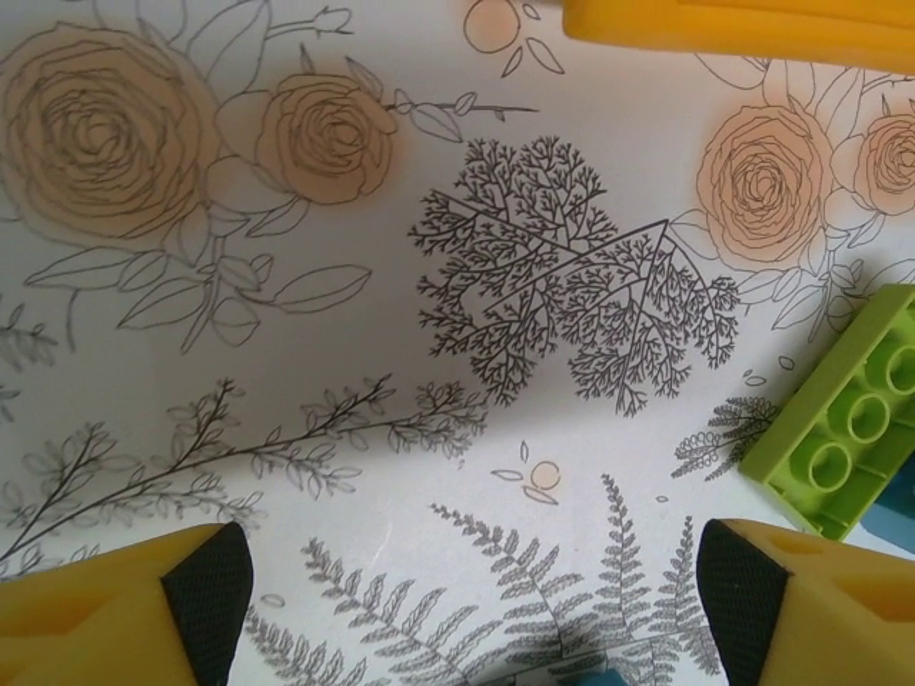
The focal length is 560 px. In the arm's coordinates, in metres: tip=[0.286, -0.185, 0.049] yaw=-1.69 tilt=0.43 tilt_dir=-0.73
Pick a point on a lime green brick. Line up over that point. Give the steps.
Lime green brick: pixel (839, 439)
Going straight down, the gripper lands at: (432, 478)
Error right in the picture ~ 0.105 m
Error up in the picture ~ 0.003 m
Picture right, in the arm's axes = (cos(yaw), sin(yaw)) = (cos(-1.69), sin(-1.69)) = (-0.119, -0.993)
Picture up, in the arm's axes = (-sin(yaw), cos(yaw)) = (0.993, -0.119)
Move = error right * picture right + error up * picture up = 0.105 * (-0.119, -0.993) + 0.003 * (0.993, -0.119) = (-0.010, -0.105) m
New position = tip + move = (0.286, -0.185) + (-0.010, -0.105) = (0.276, -0.290) m
Distance to move = sqrt((-0.010)**2 + (-0.105)**2) = 0.105 m
Lined up before moving (within 0.02 m)? 0.105 >= 0.02, so no
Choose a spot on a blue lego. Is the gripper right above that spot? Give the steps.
Blue lego: pixel (888, 518)
Going straight down, the gripper lands at: (432, 478)
Error right in the picture ~ 0.119 m
Error up in the picture ~ -0.019 m
Picture right, in the arm's axes = (cos(yaw), sin(yaw)) = (cos(-1.69), sin(-1.69)) = (-0.119, -0.993)
Picture up, in the arm's axes = (-sin(yaw), cos(yaw)) = (0.993, -0.119)
Move = error right * picture right + error up * picture up = 0.119 * (-0.119, -0.993) + (-0.019) * (0.993, -0.119) = (-0.033, -0.116) m
New position = tip + move = (0.286, -0.185) + (-0.033, -0.116) = (0.253, -0.301) m
Distance to move = sqrt((-0.033)**2 + (-0.116)**2) = 0.121 m
Lined up (within 0.02 m)? 0.121 >= 0.02, so no
